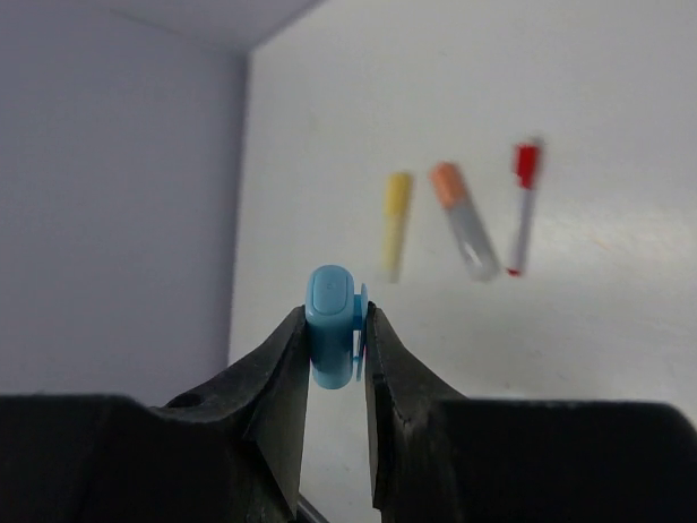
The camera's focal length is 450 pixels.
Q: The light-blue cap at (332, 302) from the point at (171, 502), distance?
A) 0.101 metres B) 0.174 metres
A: A
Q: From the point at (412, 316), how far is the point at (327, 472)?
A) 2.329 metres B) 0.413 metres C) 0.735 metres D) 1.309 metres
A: B
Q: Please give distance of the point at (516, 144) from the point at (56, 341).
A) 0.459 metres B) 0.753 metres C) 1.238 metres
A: B
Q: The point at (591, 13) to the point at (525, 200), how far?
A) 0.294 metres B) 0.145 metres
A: B
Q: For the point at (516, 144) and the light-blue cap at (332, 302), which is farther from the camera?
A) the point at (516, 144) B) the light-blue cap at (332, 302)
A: A
